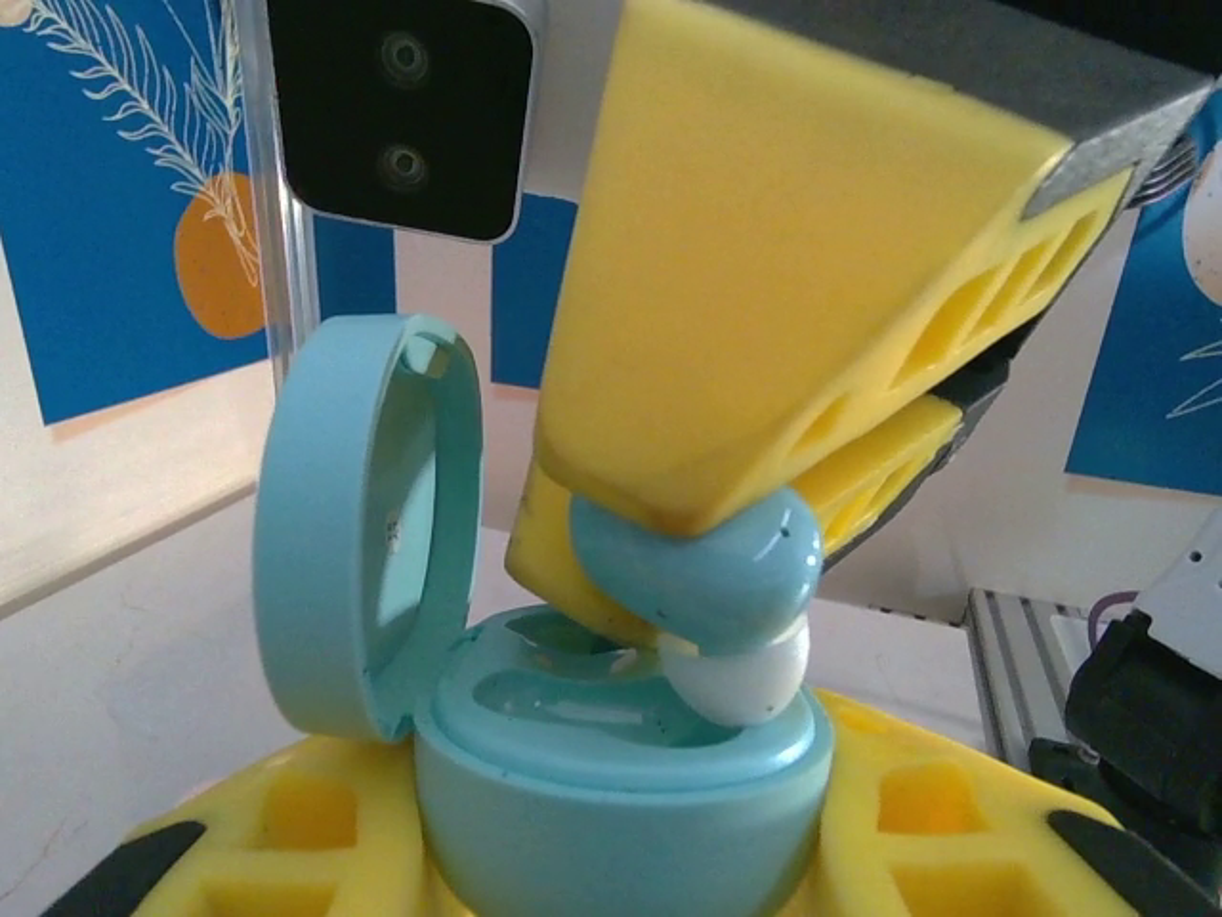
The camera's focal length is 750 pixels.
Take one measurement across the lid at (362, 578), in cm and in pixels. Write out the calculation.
Physical span ≈ 4.0 cm
Edges: (351, 736), (381, 315)
Span in pixels = √((381 - 351)² + (736 - 315)²) = 422 px
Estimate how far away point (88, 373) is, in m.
0.621
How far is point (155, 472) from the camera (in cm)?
70.0
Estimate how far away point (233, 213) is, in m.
0.740
